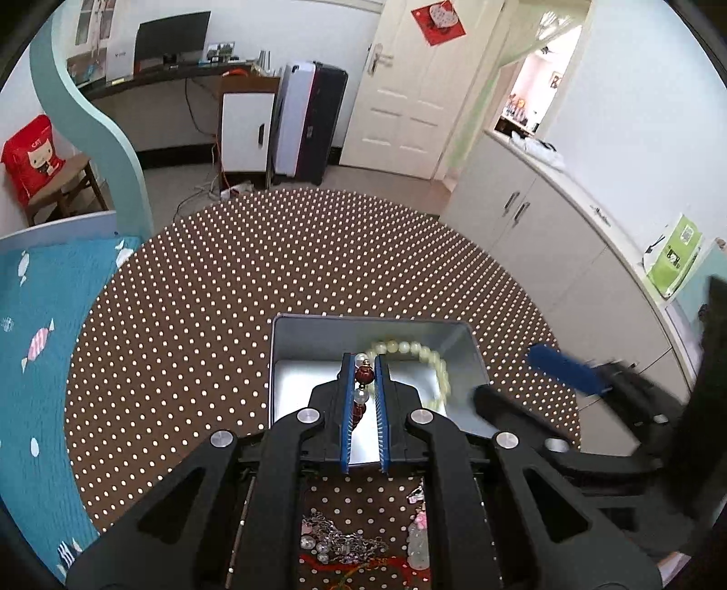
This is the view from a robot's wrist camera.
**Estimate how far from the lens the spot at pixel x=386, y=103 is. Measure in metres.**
1.673 m.

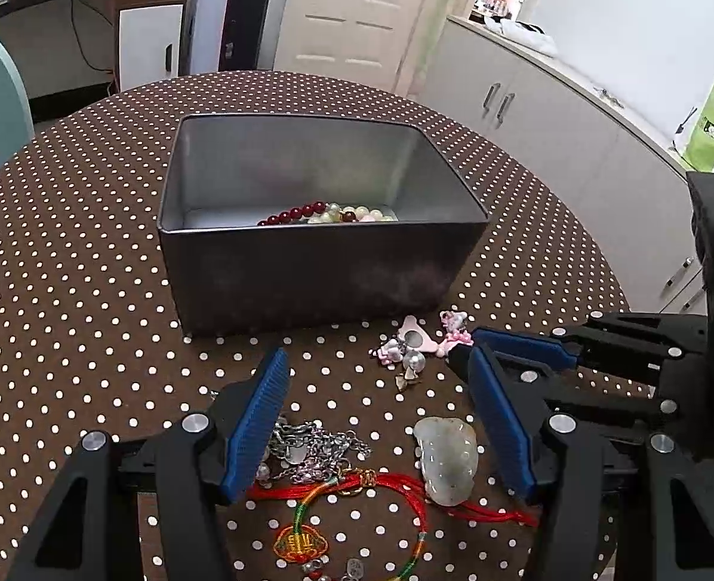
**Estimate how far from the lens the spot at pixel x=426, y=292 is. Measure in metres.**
0.190 m.

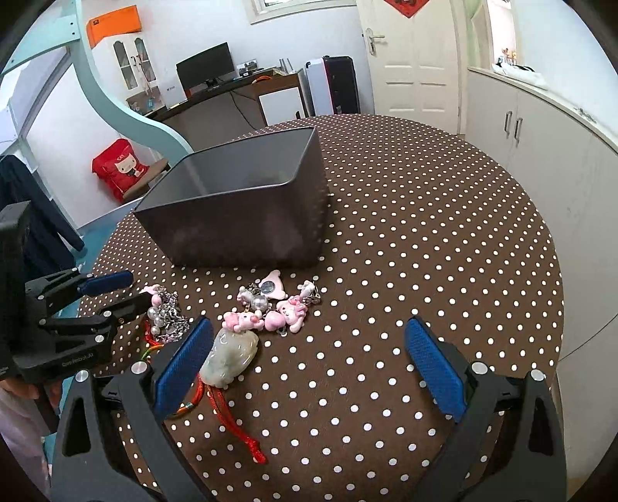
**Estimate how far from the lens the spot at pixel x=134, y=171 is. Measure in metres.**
1.378 m.

